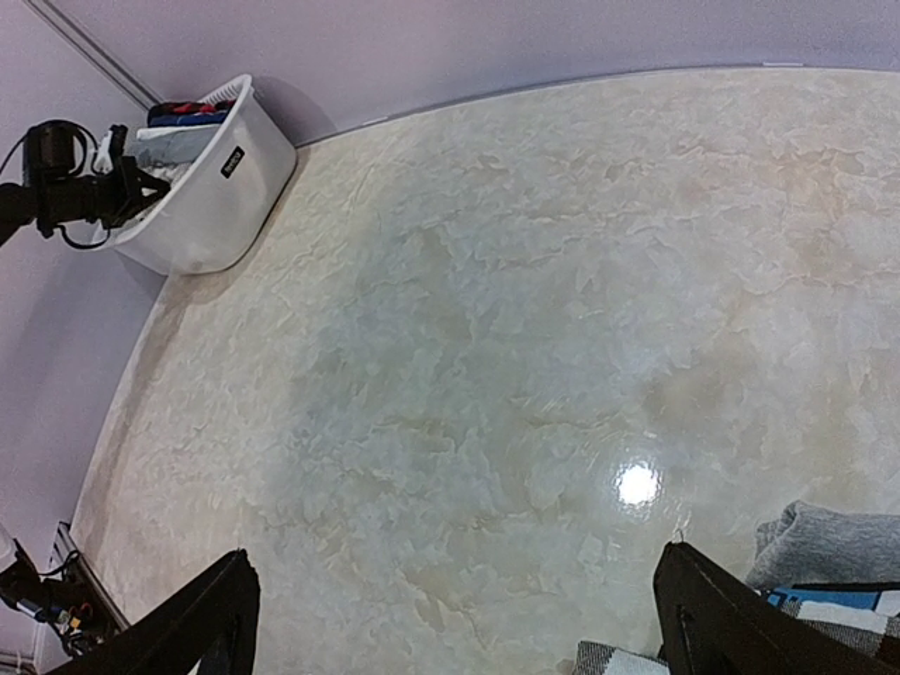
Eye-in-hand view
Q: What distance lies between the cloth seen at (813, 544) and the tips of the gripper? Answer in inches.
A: Around 7.4in to the cloth seen at (813, 544).
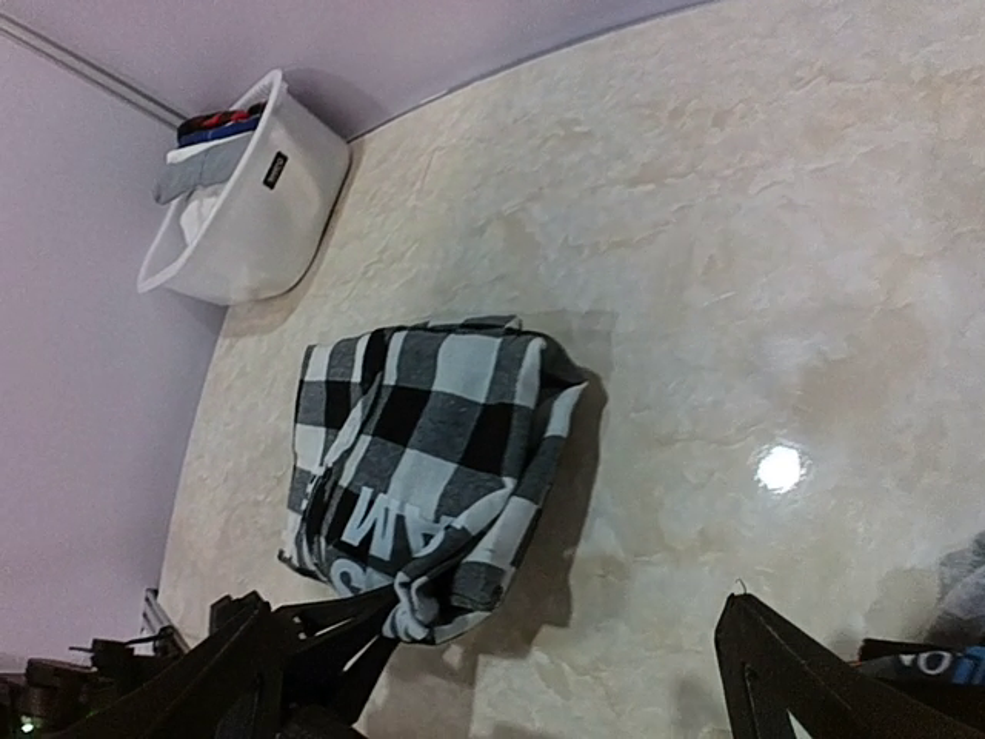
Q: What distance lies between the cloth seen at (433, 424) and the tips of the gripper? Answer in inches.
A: Around 8.3in to the cloth seen at (433, 424).
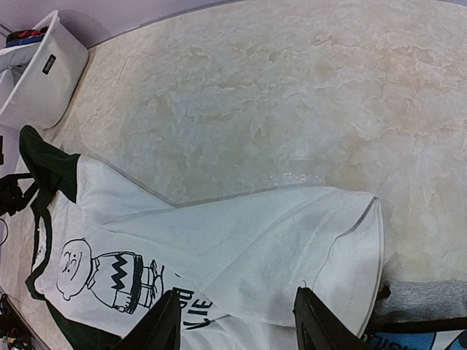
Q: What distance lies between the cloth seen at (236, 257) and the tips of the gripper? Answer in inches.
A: Around 6.1in to the cloth seen at (236, 257).
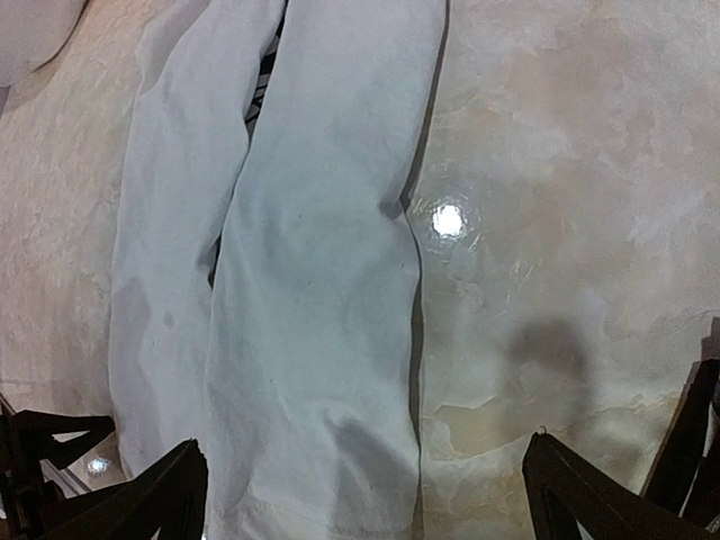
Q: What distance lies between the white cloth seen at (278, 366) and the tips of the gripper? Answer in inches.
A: Around 4.6in to the white cloth seen at (278, 366).
